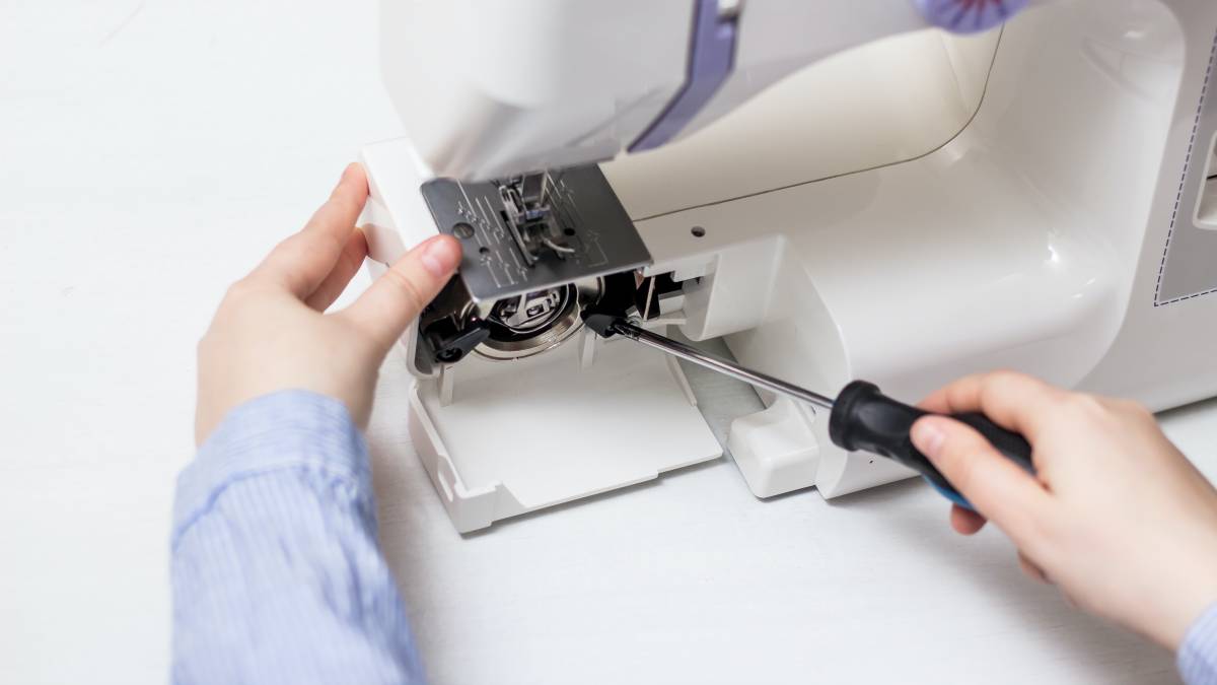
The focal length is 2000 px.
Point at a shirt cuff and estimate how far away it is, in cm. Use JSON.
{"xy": [273, 449], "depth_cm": 82.7}
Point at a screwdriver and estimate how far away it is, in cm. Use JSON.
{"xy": [847, 407], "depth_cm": 90.9}
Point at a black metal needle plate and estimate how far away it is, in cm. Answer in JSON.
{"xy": [501, 248], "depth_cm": 93.5}
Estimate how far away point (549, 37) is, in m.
0.806
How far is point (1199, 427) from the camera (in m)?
1.108
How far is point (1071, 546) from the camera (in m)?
0.844
